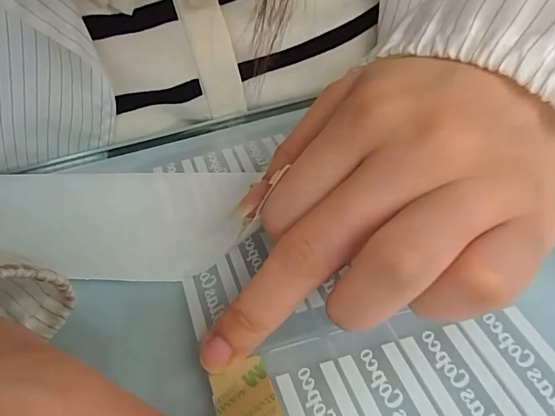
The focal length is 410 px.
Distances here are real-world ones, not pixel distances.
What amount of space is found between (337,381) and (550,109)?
0.343ft

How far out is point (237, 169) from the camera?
20.8 centimetres

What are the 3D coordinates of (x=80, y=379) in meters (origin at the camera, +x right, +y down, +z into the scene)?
(-0.043, 0.037, 0.079)

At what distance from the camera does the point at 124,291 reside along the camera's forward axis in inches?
6.27

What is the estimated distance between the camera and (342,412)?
12.6 centimetres

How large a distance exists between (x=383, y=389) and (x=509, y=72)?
105 mm

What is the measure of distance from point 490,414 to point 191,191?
5.67 inches

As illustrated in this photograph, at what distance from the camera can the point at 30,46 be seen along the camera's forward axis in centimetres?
18.6

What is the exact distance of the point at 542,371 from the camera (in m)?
0.137

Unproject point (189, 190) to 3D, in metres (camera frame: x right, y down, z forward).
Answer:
(-0.044, -0.008, 0.198)

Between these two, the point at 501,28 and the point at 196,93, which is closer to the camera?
the point at 501,28

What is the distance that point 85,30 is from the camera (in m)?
0.178

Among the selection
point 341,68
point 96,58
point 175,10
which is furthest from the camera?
point 341,68

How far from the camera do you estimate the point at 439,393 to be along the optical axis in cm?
13.2

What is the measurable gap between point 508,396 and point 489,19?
0.117 meters

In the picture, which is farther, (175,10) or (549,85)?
(175,10)

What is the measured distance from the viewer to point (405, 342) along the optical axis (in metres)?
0.143

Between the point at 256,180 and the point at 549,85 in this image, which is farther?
the point at 256,180

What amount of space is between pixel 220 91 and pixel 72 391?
184mm

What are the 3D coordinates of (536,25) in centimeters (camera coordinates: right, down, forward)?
(7.5, -5.3, 14.6)

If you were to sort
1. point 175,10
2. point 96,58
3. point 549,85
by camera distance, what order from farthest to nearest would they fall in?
point 175,10
point 96,58
point 549,85

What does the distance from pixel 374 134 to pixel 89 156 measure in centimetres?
16.9

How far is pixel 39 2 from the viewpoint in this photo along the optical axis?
0.519 feet
